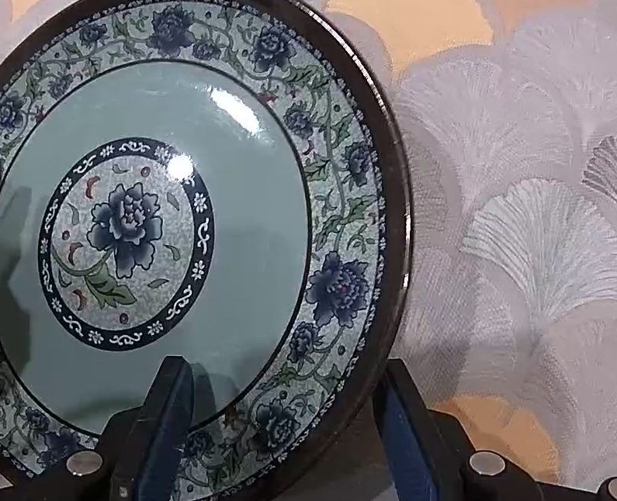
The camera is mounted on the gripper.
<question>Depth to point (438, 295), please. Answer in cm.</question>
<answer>12.9 centimetres</answer>
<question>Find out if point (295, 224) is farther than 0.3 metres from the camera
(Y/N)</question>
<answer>N</answer>
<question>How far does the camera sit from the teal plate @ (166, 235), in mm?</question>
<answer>135 millimetres</answer>
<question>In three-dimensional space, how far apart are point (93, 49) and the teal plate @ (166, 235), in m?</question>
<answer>0.071 metres</answer>
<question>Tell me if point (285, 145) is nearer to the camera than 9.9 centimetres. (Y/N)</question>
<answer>N</answer>
